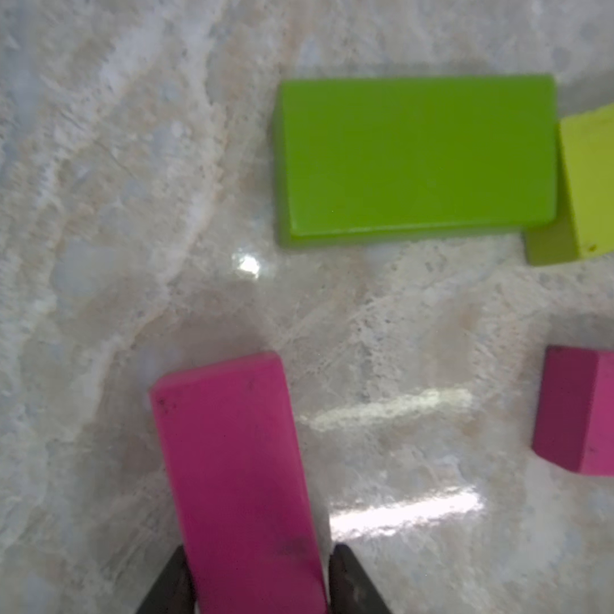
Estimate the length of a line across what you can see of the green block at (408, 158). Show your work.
True span ~ 6.1 cm
Edges: (276, 163), (555, 154)
Span in pixels = sqrt((555 - 276)**2 + (163 - 154)**2) = 279 px
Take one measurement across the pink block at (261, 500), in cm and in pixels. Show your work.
True span ~ 2.8 cm
Edges: (179, 519), (306, 491)
Span in pixels = sqrt((306 - 179)**2 + (519 - 491)**2) = 130 px
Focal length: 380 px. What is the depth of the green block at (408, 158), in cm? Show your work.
Distance = focal length * true span / span in pixels = 380 * 6.1 / 279 = 8.3 cm
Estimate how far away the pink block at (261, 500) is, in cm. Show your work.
Distance = focal length * true span / span in pixels = 380 * 2.8 / 130 = 8.2 cm
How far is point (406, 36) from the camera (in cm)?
9.1
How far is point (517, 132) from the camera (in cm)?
8.1
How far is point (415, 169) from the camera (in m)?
0.079
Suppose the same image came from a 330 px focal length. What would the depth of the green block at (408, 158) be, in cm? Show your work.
Distance = focal length * true span / span in pixels = 330 * 6.1 / 279 = 7.2 cm
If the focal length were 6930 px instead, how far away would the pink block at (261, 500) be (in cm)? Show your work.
Distance = focal length * true span / span in pixels = 6930 * 2.8 / 130 = 149.3 cm
